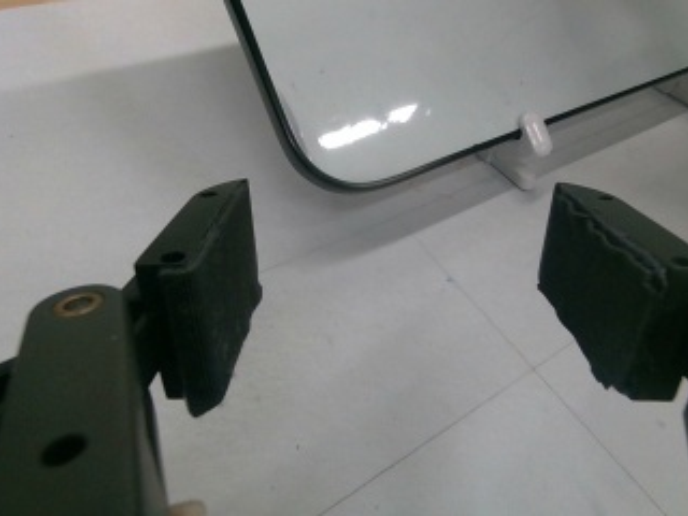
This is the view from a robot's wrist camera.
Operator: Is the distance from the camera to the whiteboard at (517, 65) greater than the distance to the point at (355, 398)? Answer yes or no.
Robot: Yes
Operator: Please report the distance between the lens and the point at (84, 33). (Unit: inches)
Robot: 12.5 inches
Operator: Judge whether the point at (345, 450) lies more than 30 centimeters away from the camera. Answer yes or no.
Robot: No
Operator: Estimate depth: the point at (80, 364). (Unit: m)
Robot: 0.064 meters
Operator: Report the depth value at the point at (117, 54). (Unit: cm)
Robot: 30.3 centimeters
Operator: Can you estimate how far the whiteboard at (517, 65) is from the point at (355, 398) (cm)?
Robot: 17.3 centimeters
